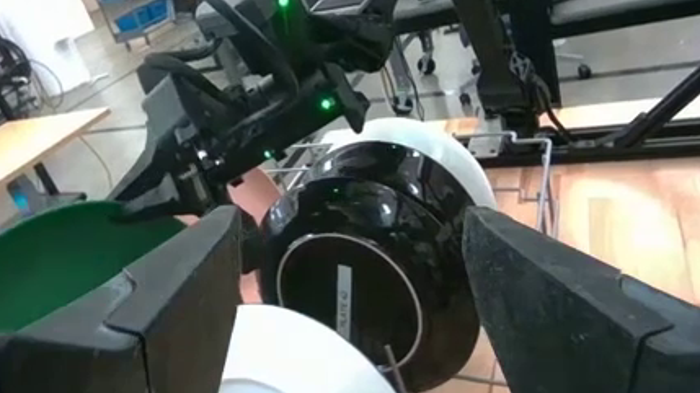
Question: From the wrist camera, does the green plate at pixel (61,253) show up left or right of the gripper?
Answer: left

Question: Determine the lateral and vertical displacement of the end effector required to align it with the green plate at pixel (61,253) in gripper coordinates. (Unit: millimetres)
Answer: 197 mm left, 165 mm down

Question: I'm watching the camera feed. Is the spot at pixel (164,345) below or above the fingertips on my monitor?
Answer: below

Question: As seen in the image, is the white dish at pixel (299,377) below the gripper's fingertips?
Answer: yes

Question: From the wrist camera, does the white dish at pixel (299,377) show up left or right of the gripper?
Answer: left

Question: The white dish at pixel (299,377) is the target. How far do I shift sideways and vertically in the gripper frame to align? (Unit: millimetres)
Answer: 15 mm left, 195 mm down

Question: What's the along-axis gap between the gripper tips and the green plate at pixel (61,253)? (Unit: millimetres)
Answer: 247 mm

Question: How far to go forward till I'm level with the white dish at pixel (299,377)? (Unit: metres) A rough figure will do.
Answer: 0.16 m

